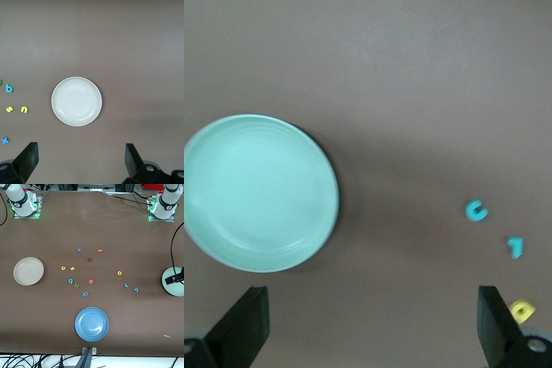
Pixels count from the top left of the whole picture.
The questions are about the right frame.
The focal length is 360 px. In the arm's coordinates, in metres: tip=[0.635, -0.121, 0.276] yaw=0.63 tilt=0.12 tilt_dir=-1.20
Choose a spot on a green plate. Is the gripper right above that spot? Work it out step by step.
Green plate: at (257, 193)
Spot straight below the gripper: (395, 162)
Error right in the picture ≈ -0.176 m
Error up in the picture ≈ -0.038 m
Picture right, in the arm's axes = (cos(yaw), sin(yaw)) = (cos(0.63), sin(0.63)) = (0.808, 0.589)
Picture up, in the arm's axes = (-sin(yaw), cos(yaw)) = (-0.589, 0.808)
Move = error right · picture right + error up · picture up = -0.176 · (0.808, 0.589) + (-0.038) · (-0.589, 0.808) = (-0.120, -0.134) m
New position = tip + move = (0.635, -0.121) + (-0.120, -0.134) = (0.515, -0.255) m
Distance to move = √((-0.120)² + (-0.134)²) = 0.180 m
Lined up (within 0.02 m)? 0.180 ≥ 0.02, so no
